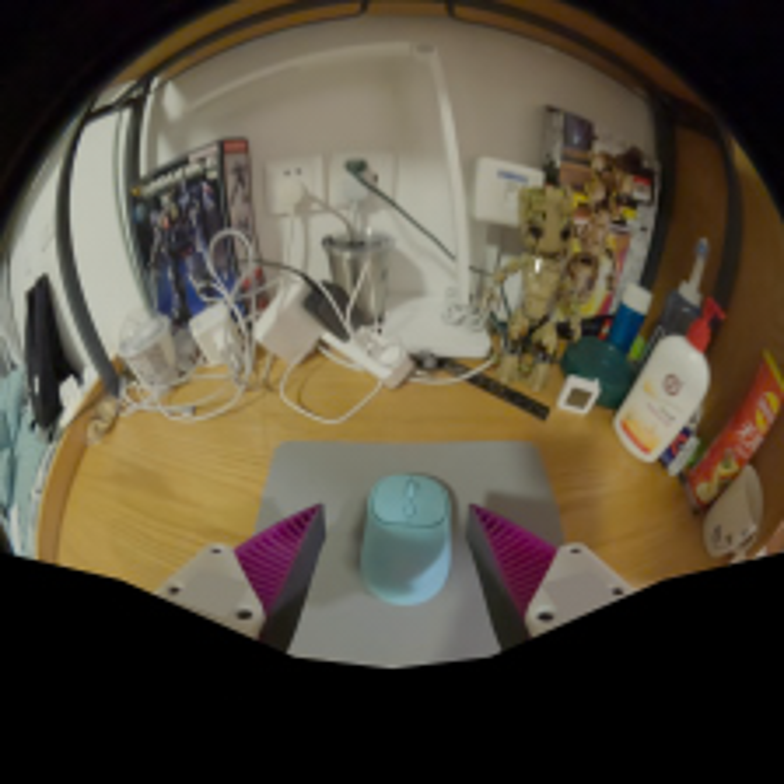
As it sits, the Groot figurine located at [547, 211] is 22.1 cm tall.
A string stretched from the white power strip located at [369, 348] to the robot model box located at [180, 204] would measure 33.9 cm.
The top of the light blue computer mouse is 3.5 cm above the table.
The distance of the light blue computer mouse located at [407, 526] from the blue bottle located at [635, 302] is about 41.9 cm.
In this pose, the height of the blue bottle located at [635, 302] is 13.1 cm.
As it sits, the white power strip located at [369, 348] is 4.2 cm tall.
